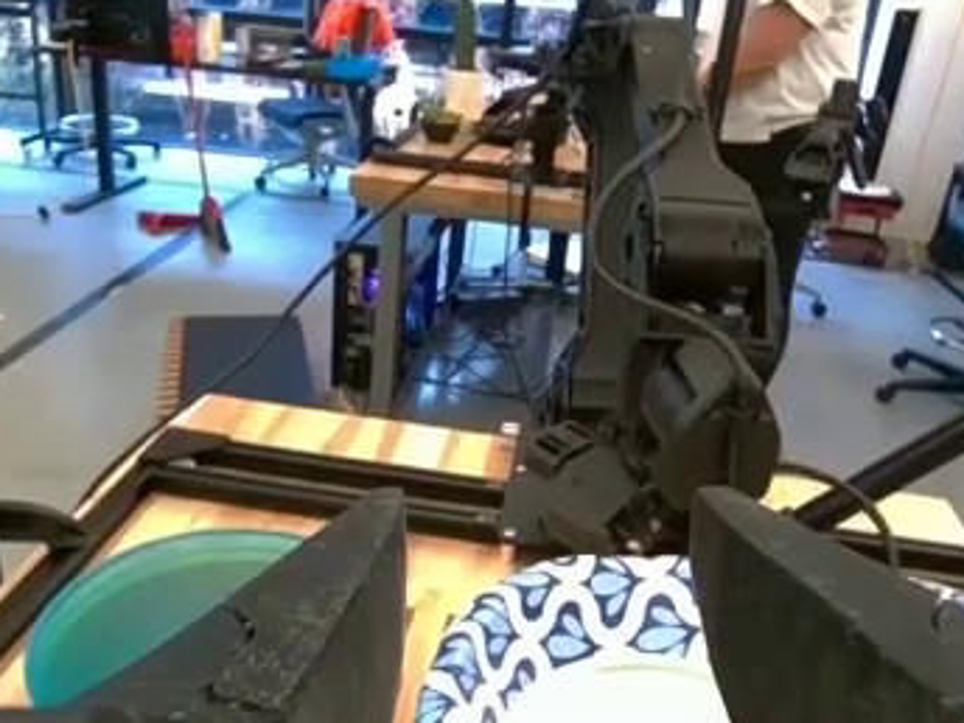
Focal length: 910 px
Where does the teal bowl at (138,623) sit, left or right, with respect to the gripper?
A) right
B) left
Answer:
B) left
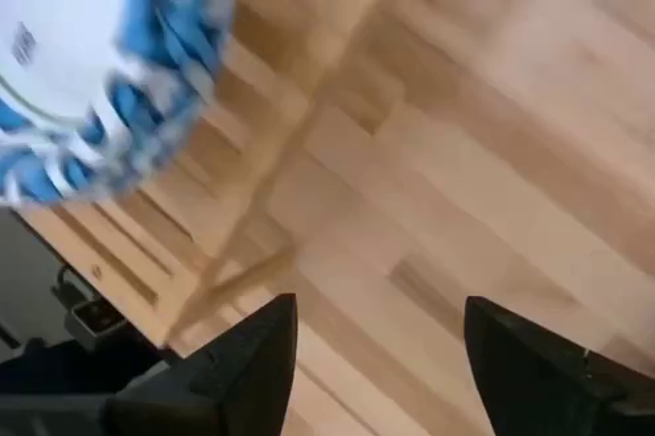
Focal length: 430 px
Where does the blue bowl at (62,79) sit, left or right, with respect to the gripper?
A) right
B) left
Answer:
B) left
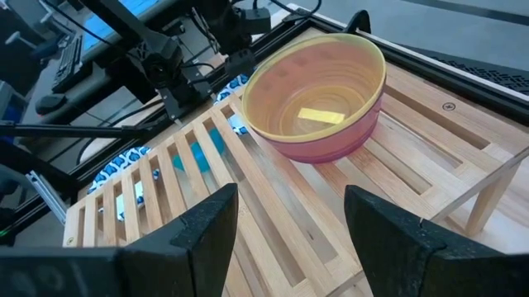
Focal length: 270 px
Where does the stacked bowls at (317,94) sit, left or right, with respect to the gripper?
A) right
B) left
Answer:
A) right
